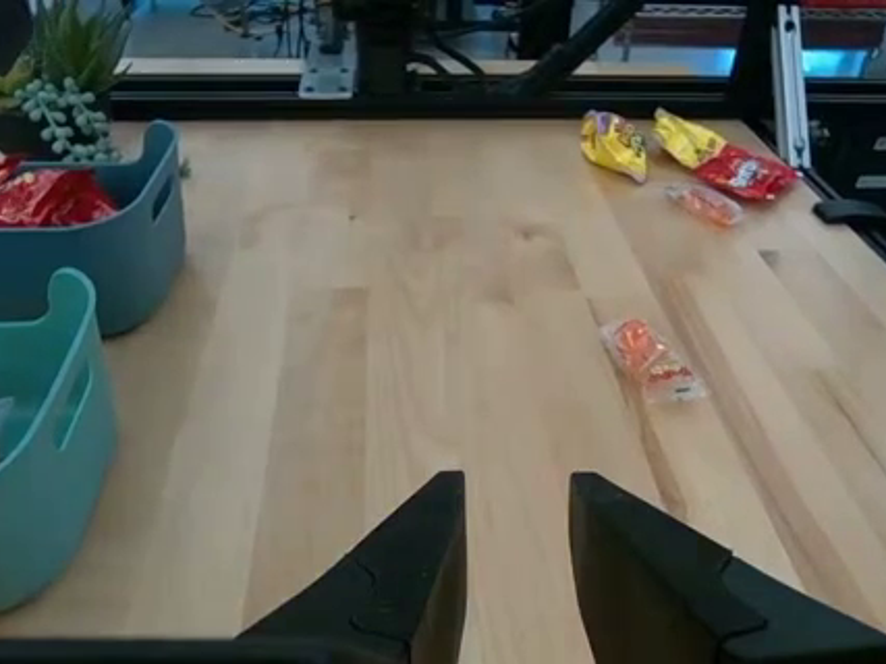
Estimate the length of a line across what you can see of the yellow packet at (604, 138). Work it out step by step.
True size ≈ 6.4 cm
Endpoints: (581, 129), (646, 156)
Apparent size = √((646 - 581)² + (156 - 129)²) = 70 px
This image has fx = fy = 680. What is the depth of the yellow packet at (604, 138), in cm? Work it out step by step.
Depth = focal length × true size / apparent size = 680 × 6.4 / 70 = 62.2 cm
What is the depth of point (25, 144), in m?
0.497
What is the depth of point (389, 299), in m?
0.429
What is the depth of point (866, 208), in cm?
53.3
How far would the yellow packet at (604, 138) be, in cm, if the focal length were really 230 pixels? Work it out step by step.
Depth = focal length × true size / apparent size = 230 × 6.4 / 70 = 21.0 cm
